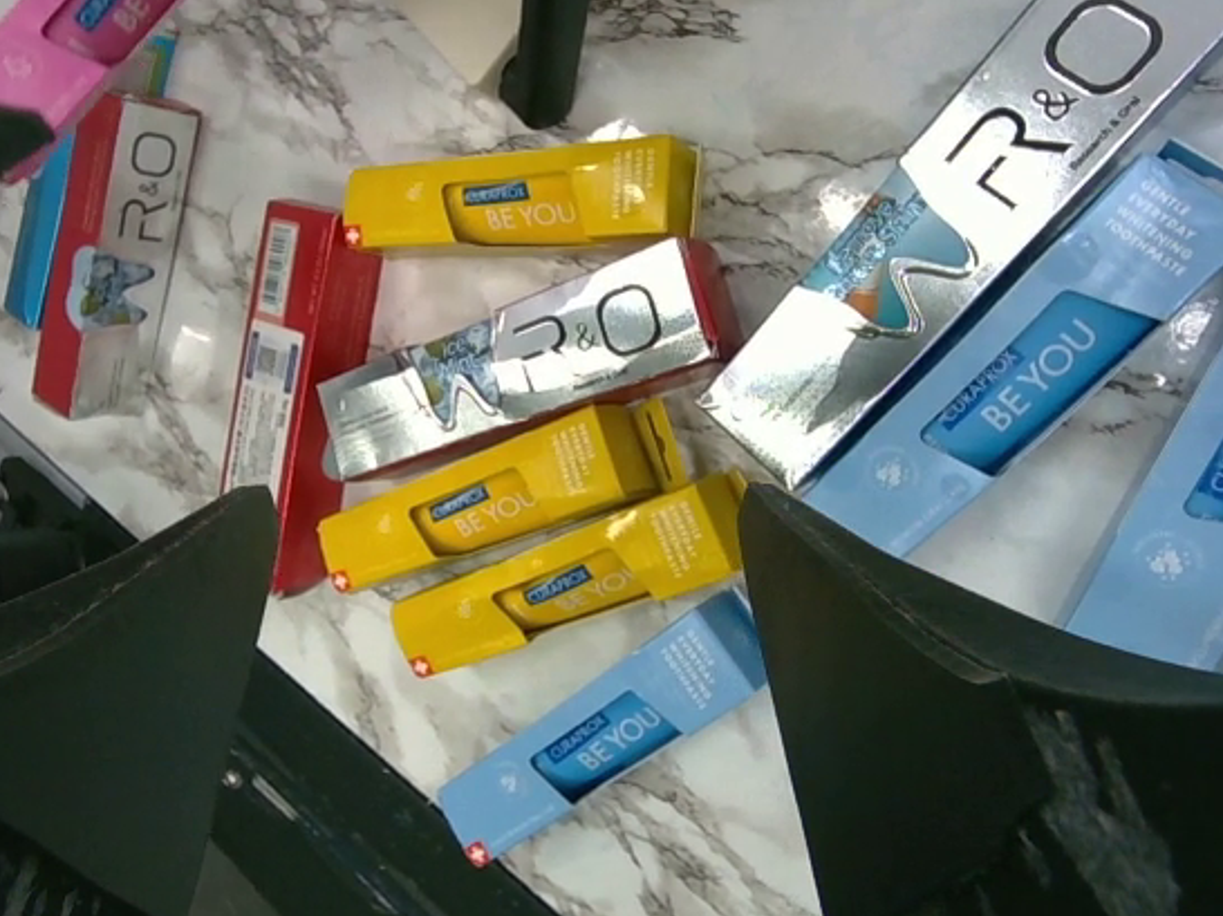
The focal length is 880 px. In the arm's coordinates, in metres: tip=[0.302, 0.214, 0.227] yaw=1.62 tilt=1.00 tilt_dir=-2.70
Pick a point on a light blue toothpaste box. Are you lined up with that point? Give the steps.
Light blue toothpaste box: pixel (1168, 592)
Spot straight below the gripper: (784, 453)
Offset right in the picture ≈ 0.106 m
Offset up in the picture ≈ -0.038 m
Picture right, in the arm's axes = (cos(yaw), sin(yaw)) = (cos(1.62), sin(1.62)) = (-0.049, 0.999)
Picture up, in the arm's axes = (-sin(yaw), cos(yaw)) = (-0.999, -0.049)
Move = offset right × picture right + offset up × picture up = 0.106 × (-0.049, 0.999) + (-0.038) × (-0.999, -0.049) = (0.033, 0.108) m
Goal = tip + move = (0.302, 0.214) + (0.033, 0.108) = (0.335, 0.322) m
Distance to move = √(0.033² + 0.108²) = 0.113 m
Lined up (within 0.02 m)? 0.113 ≥ 0.02, so no
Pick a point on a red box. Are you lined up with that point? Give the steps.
Red box: pixel (316, 290)
Spot straight below the gripper: (784, 453)
Offset right in the picture ≈ -0.215 m
Offset up in the picture ≈ 0.072 m
Picture right, in the arm's axes = (cos(yaw), sin(yaw)) = (cos(1.62), sin(1.62)) = (-0.049, 0.999)
Picture up, in the arm's axes = (-sin(yaw), cos(yaw)) = (-0.999, -0.049)
Move = offset right × picture right + offset up × picture up = -0.215 × (-0.049, 0.999) + 0.072 × (-0.999, -0.049) = (-0.061, -0.218) m
Goal = tip + move = (0.302, 0.214) + (-0.061, -0.218) = (0.241, -0.004) m
Distance to move = √((-0.061)² + (-0.218)²) = 0.226 m
Lined up (within 0.02 m)? 0.226 ≥ 0.02, so no
